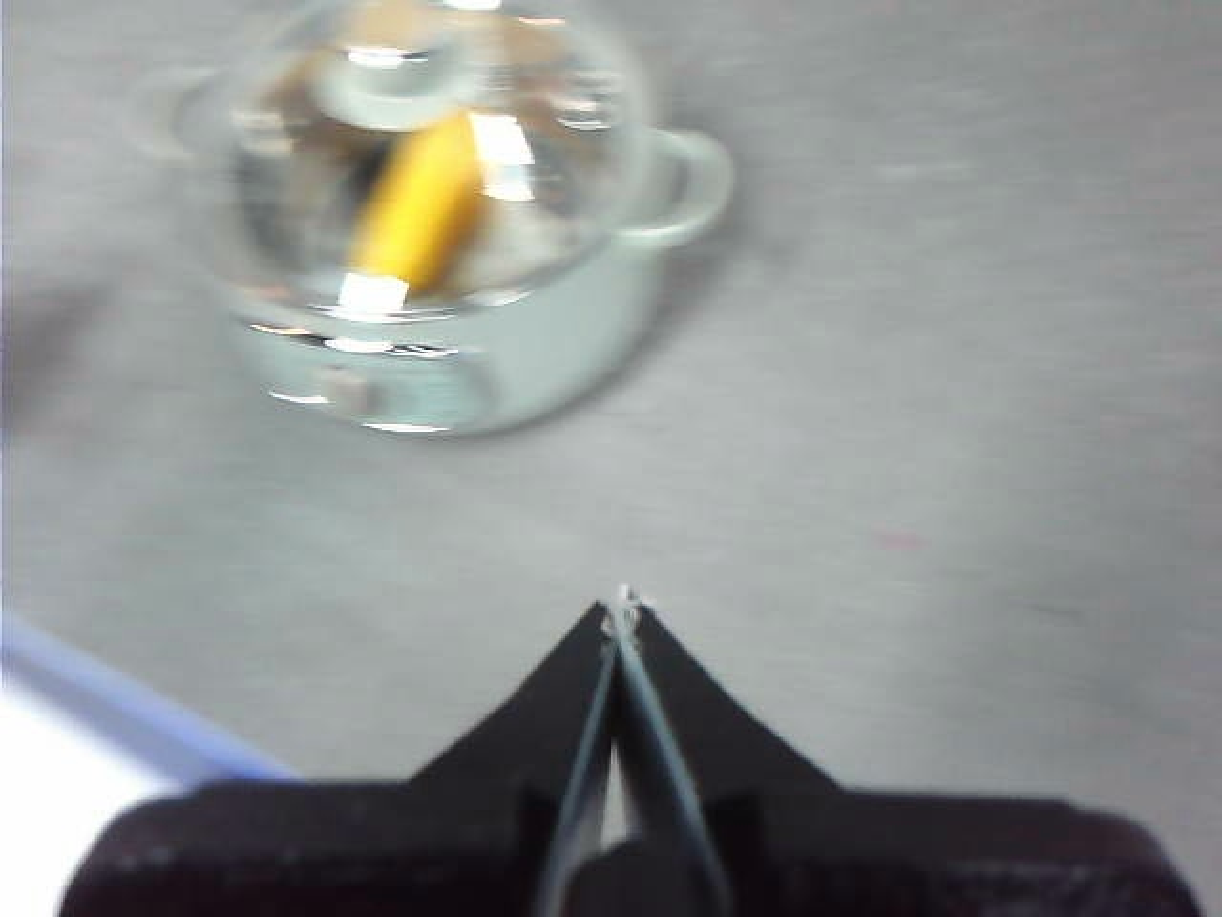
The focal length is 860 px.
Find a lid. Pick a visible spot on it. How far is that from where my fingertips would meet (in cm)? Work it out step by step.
Where the fingertips would meet: pixel (633, 662), depth ~ 12.3 cm
Lid: pixel (409, 157), depth ~ 47.9 cm
Ahead = object depth - fingertip depth = 47.9 - 12.3 = 35.6 cm
Right of the fingertips ~ -12.1 cm
Down from the fingertips ~ -19.5 cm
Straight-line distance = sqrt(ahead**2 + right**2 + down**2) = sqrt(35.6**2 + (-12.1)**2 + (-19.5)**2) = 42.4 cm
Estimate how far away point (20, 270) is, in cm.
56.8
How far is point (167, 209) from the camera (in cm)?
58.8
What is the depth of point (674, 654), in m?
0.11
